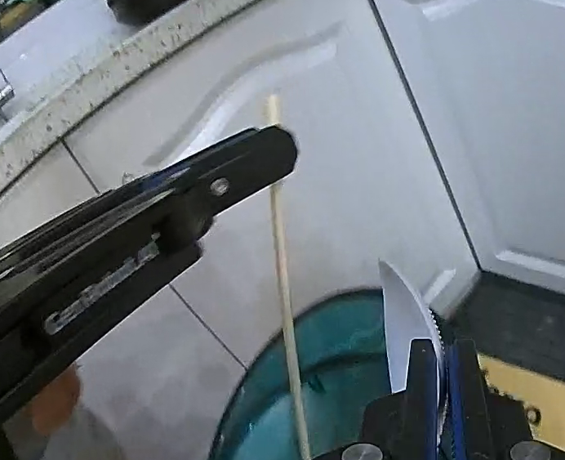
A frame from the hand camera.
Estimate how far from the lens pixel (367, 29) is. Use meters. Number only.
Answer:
0.697
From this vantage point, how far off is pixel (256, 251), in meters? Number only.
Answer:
0.678
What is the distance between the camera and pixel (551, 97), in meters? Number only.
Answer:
0.553
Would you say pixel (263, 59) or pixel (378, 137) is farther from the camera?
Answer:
pixel (378, 137)
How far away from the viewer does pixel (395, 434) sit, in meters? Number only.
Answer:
0.088
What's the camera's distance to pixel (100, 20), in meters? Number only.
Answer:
0.981
